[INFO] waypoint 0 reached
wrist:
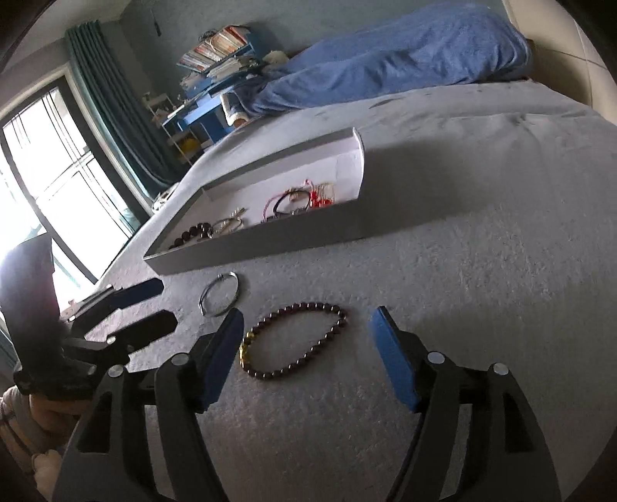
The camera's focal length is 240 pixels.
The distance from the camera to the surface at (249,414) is 11.3 cm.
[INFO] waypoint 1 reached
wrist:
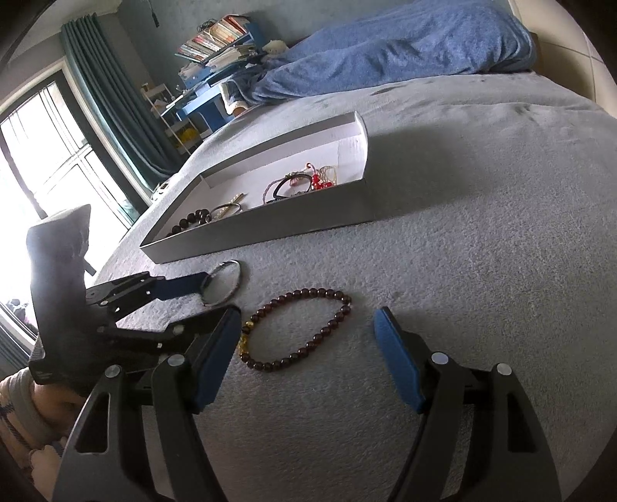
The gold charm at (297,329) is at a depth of 13.4 cm.
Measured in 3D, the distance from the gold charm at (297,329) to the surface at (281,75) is 106.8 cm.
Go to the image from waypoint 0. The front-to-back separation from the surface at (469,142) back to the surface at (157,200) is 143.8 cm.
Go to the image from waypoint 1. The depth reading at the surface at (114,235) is 163.9 cm.
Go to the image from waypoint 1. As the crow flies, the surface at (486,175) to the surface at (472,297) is 12.4 cm.
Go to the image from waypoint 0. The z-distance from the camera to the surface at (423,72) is 58.0 cm.
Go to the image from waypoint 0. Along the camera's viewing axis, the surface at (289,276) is 18.7 cm out.
